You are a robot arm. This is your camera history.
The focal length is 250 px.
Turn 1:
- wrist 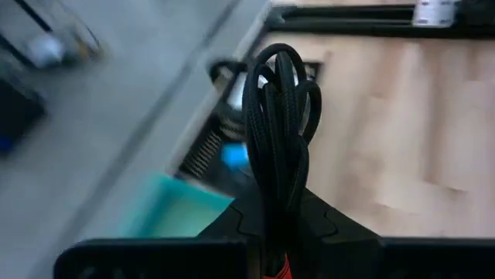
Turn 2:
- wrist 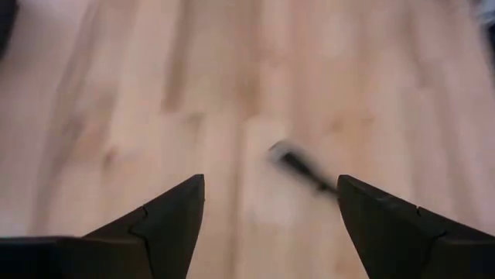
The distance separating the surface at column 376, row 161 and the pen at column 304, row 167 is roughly 10 centimeters.
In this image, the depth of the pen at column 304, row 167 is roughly 30 centimeters.
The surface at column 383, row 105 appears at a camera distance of 34 centimeters.
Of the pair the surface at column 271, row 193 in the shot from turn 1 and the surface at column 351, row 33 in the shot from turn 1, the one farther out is the surface at column 351, row 33 in the shot from turn 1.
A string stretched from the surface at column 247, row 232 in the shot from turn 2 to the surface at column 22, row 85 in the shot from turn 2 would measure 29 centimeters.
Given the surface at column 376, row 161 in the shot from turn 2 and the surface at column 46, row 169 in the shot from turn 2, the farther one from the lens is the surface at column 376, row 161 in the shot from turn 2.
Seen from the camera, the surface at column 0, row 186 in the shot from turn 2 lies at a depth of 24 centimeters.
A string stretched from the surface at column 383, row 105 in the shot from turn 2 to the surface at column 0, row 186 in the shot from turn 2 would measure 45 centimeters.
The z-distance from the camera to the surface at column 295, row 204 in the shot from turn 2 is 28 centimeters.
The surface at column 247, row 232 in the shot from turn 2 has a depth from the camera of 27 centimeters.
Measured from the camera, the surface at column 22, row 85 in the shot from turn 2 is 27 centimeters away.
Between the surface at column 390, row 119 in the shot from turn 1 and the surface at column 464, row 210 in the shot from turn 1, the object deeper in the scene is the surface at column 390, row 119 in the shot from turn 1.
